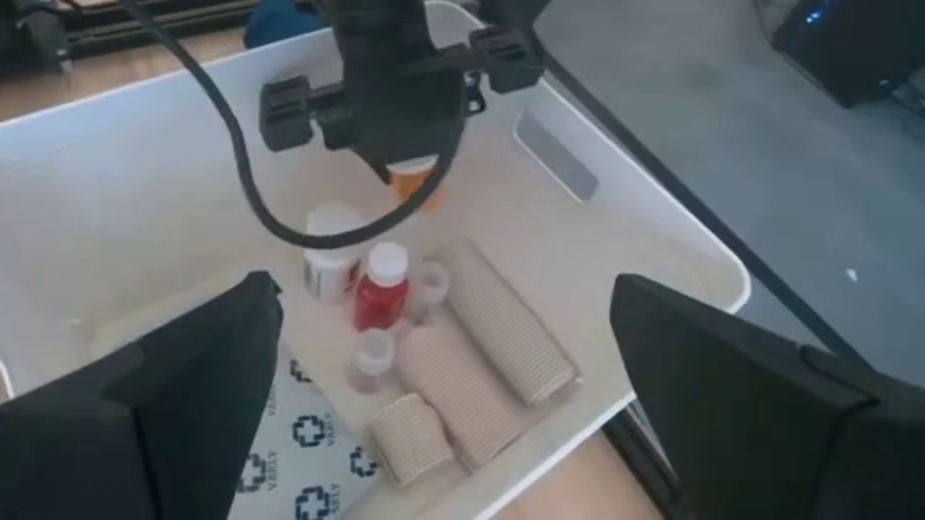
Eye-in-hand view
Operator: How far in the gripper's pointing direction does the white cap at (388, 262) lie beyond the fingertips in centimetres? Number only.
Robot: 29.0
Operator: How far should you strafe to line up with the white cap at (388, 262) in centimetres?
Robot: left: 1.6
